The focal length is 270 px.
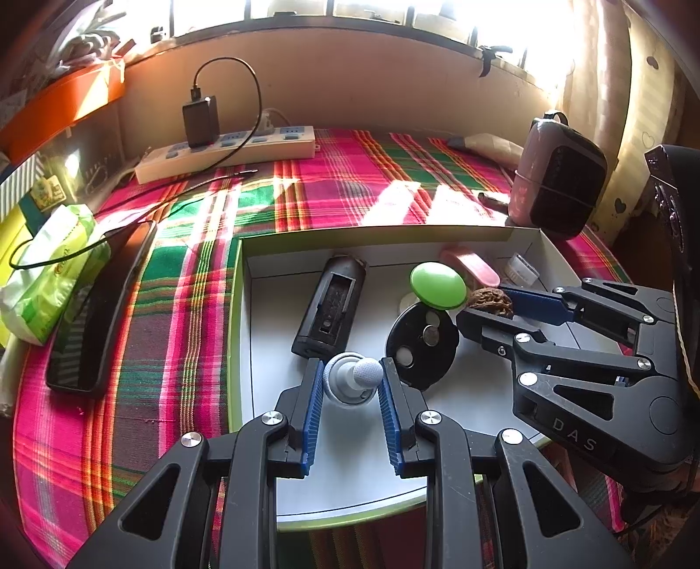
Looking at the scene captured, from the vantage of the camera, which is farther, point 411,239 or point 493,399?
point 411,239

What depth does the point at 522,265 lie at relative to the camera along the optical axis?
0.17 metres

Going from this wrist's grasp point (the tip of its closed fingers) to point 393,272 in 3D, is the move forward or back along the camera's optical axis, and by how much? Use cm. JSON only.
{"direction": "forward", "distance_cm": 5.3}

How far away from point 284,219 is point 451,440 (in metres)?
0.20

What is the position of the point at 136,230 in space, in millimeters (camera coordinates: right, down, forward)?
(-192, -60, 180)

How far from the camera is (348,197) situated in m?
0.25

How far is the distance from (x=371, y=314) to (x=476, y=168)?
1.130 ft

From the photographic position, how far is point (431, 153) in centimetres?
36.8

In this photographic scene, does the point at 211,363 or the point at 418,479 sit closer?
the point at 418,479

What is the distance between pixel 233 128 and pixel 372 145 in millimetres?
249

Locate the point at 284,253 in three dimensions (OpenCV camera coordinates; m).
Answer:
(-0.040, -0.027, 0.160)

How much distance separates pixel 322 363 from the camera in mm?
119

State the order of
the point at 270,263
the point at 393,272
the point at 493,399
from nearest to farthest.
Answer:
the point at 493,399 < the point at 270,263 < the point at 393,272

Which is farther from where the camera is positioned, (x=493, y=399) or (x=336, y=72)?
(x=336, y=72)

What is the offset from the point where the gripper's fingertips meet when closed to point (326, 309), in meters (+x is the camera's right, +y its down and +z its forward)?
(-0.012, -0.029, 0.005)

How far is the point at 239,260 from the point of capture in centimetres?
13.8

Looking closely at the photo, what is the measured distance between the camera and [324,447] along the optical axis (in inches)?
4.40

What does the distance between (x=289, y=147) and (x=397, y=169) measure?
0.444 feet

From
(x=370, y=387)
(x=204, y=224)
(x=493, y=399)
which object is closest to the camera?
(x=370, y=387)

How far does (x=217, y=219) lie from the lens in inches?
8.34

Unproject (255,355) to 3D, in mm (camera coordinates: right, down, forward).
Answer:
(-51, 31, 137)

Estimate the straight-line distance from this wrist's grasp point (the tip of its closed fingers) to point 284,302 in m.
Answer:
0.06

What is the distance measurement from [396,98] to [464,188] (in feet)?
0.82

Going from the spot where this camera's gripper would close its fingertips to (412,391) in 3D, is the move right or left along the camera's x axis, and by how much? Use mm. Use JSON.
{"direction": "right", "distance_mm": 23}

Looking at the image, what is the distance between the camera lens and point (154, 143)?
0.34 m

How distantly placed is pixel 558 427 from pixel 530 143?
0.26 meters

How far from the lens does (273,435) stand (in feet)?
0.23
